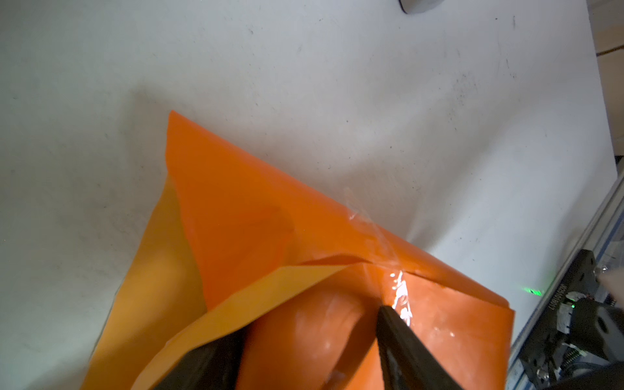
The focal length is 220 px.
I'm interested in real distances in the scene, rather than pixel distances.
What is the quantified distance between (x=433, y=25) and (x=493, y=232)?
209 millimetres

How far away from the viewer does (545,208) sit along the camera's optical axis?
284 mm

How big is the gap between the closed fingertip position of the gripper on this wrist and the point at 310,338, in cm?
1.6

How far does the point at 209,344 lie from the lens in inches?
2.74

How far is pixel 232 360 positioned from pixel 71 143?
0.124 m

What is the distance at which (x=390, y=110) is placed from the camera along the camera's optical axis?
0.177 m

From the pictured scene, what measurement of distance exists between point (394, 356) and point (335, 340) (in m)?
0.021

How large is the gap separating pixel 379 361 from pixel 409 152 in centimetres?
14.9

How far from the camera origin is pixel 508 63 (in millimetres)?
234

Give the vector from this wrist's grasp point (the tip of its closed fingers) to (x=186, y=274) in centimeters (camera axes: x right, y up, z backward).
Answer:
(-7.3, 0.7, -3.5)

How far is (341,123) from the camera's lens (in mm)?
161

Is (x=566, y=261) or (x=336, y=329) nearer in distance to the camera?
(x=336, y=329)

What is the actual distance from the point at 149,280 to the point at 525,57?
0.405 m

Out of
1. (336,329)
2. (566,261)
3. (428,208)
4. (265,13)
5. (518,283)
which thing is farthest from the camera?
(566,261)

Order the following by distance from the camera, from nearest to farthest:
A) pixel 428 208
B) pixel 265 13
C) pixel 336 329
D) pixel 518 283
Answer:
pixel 336 329, pixel 265 13, pixel 428 208, pixel 518 283

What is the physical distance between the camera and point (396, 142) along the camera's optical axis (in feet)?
0.595

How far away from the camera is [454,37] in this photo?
7.91 inches

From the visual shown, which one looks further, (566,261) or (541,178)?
(566,261)

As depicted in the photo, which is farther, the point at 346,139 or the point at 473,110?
the point at 473,110

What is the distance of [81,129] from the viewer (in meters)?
0.108

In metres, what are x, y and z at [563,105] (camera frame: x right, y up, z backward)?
(0.330, 0.109, -0.284)

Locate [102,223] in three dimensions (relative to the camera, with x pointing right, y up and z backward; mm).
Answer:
(-110, -14, -114)

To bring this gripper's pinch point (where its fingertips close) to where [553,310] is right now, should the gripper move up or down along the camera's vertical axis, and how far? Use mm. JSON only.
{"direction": "down", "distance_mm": 96}

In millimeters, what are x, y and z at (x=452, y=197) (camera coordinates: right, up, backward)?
(138, -3, -212)

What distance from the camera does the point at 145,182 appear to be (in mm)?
119

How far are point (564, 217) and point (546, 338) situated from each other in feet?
0.508

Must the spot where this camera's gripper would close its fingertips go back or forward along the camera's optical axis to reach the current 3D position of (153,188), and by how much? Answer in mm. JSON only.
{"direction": "forward", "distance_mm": 27}
